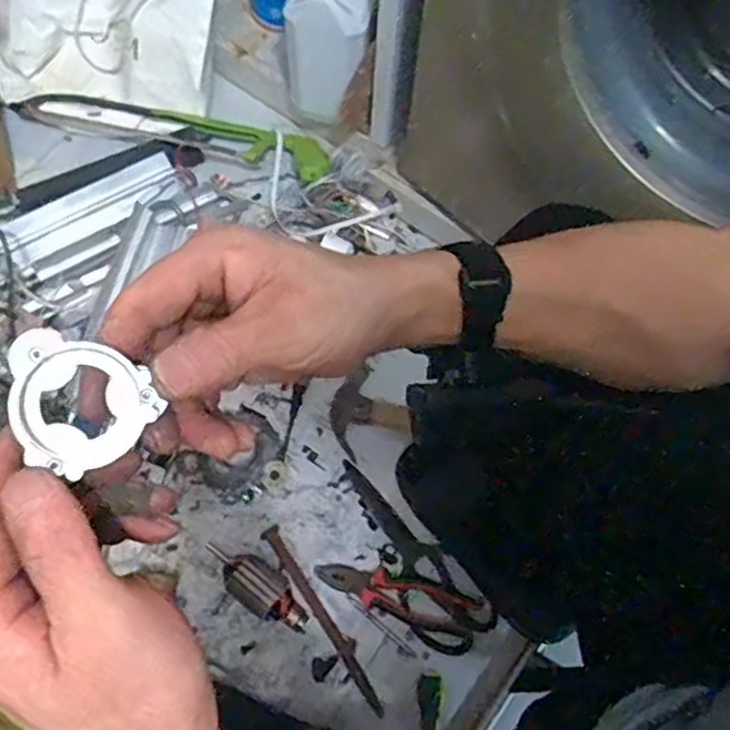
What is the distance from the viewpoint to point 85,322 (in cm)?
94.8

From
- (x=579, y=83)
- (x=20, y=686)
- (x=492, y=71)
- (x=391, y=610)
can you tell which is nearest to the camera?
(x=20, y=686)

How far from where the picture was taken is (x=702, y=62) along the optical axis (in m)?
0.61

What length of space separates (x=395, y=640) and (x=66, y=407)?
679 millimetres

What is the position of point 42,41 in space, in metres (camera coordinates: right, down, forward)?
(-0.483, -0.484, 1.059)

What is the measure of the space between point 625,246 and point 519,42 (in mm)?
342

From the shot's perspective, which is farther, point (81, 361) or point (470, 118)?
point (470, 118)

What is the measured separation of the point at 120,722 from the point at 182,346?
0.13m

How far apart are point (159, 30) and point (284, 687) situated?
89.2 centimetres

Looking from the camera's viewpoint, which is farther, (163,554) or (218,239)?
(163,554)

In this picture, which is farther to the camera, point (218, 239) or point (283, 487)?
point (283, 487)

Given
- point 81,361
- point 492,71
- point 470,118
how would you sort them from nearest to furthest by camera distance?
point 81,361
point 492,71
point 470,118

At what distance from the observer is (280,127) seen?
1104 mm

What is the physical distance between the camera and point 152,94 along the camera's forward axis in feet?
3.45

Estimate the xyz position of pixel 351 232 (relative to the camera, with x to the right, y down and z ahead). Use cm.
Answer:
(-2.0, -18.8, 100.0)

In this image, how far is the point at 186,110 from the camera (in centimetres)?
103.5

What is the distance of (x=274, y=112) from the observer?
3.581ft

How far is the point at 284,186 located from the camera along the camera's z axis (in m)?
1.04

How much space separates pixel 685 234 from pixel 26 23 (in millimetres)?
1044

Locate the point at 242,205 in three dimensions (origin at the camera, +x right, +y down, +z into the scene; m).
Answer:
(-0.176, -0.229, 1.018)

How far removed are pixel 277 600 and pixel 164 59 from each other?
2.505 feet

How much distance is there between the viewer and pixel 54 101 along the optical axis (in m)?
1.04

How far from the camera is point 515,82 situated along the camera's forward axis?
67.5cm
